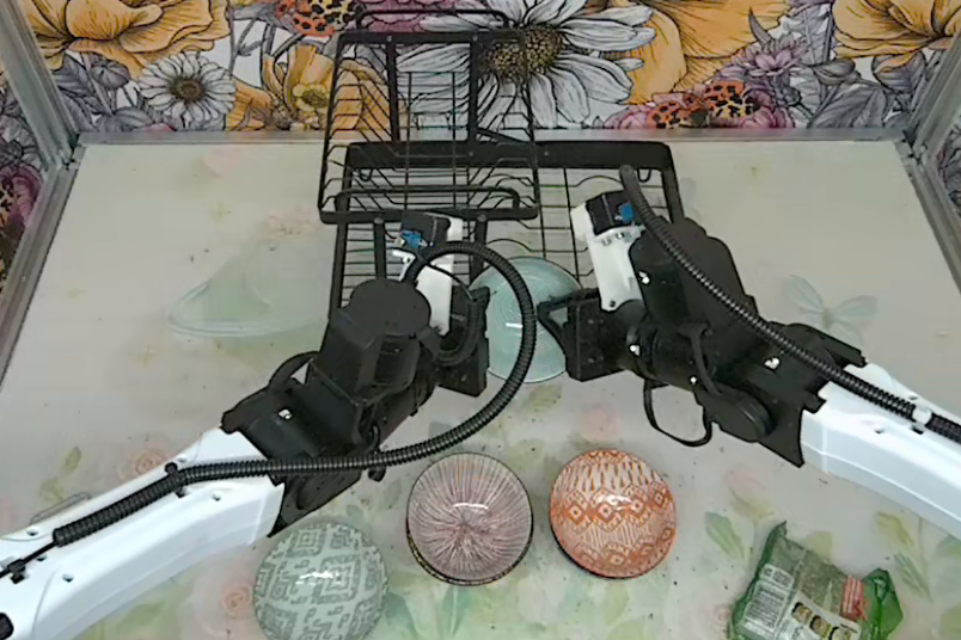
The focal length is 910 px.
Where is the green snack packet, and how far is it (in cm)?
(836, 625), 80.1 cm
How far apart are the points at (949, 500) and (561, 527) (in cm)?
41.2
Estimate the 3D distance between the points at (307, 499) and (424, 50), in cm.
71.8
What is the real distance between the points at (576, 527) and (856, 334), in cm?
42.1
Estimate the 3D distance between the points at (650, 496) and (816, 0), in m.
0.646
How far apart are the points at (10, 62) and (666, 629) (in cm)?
99.6
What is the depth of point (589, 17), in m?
1.130
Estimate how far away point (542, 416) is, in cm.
97.2
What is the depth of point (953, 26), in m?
1.153
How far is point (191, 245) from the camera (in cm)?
111.9
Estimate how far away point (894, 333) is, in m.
1.038
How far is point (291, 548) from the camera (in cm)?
83.6
